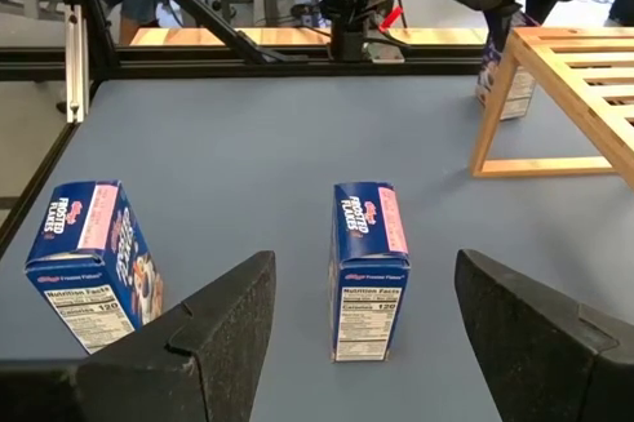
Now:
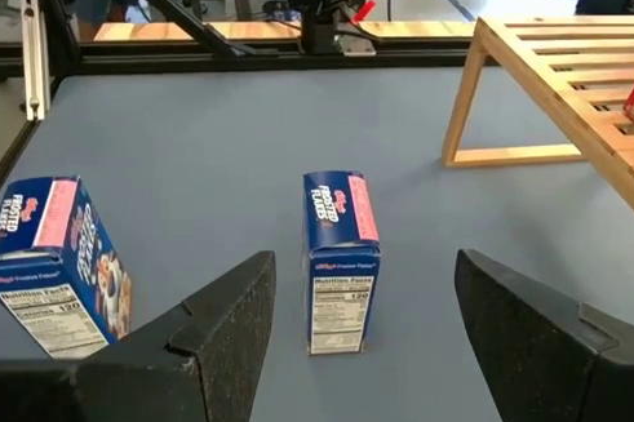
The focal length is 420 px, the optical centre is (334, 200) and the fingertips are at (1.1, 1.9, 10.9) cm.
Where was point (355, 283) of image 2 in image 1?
[383, 294]
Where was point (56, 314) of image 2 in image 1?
[95, 312]
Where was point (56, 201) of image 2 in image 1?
[98, 205]
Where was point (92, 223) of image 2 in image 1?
[130, 226]
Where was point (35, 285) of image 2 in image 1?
[78, 285]
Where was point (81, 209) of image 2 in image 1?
[121, 213]
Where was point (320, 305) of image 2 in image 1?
[348, 314]
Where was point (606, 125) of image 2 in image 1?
out of view
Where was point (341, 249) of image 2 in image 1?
[370, 260]
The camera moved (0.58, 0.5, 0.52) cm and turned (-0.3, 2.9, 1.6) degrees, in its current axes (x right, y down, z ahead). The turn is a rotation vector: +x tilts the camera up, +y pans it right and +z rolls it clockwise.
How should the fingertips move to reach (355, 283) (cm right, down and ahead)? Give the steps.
In image 1: (383, 294)
Lens distortion: small
Without the rotation = (383, 294) rotated by (0.3, -2.9, -1.6) degrees = (364, 290)
Disparity in x = 364 - 355 = 9 px, too small to triangulate
Depth by eye ≈ 25.5 cm
Right of the camera = (x - centre x) · depth / focal length = (355 - 334) · 25.5 / 420 = 1.3 cm
Down from the camera = (y - centre y) · depth / focal length = (283 - 200) · 25.5 / 420 = 5.0 cm
Offset = (right, down, depth) - fingertips = (1.3, 5.0, 25.5) - (1.1, 1.9, 10.9) = (0.2, 3.1, 14.6) cm
Would the fingertips close on that exact spot? no
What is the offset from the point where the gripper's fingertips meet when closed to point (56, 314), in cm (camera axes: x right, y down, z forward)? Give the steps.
In image 1: (95, 312)
Lens distortion: small, but the point shifts too little to triangulate reliably
Depth by eye ≈ 25.1 cm
Right of the camera ≈ -16.8 cm
Down from the camera ≈ 6.9 cm
Offset = (right, down, depth) - fingertips = (-16.8, 6.9, 25.1) - (1.1, 1.9, 10.9) = (-17.9, 5.0, 14.2) cm
Would the fingertips close on that exact spot? no
